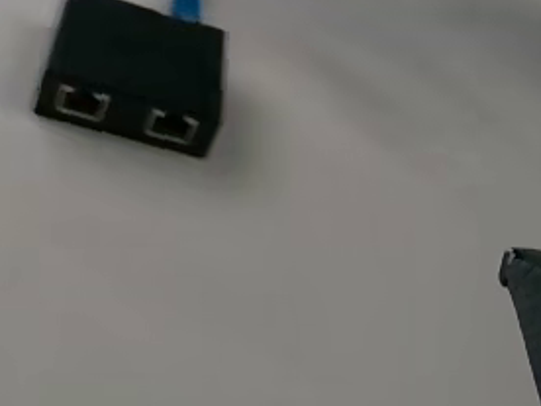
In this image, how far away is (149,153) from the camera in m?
0.247

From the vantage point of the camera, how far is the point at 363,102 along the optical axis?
0.300 metres

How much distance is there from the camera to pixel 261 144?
0.267 m

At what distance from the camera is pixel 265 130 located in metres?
0.271

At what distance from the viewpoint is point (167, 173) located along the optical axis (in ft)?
0.806

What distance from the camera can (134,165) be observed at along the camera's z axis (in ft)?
0.793

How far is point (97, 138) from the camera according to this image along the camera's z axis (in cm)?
24.2

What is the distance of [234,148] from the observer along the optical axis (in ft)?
0.857
